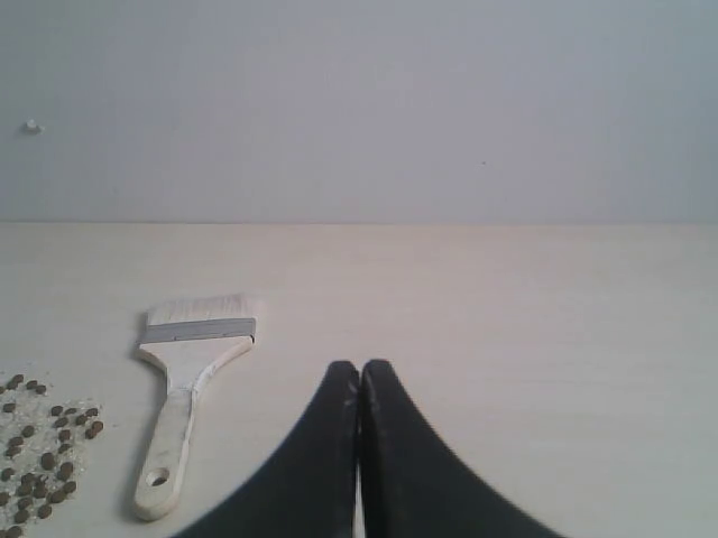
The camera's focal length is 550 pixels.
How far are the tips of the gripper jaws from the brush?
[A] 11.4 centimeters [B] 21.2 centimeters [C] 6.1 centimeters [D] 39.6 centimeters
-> D
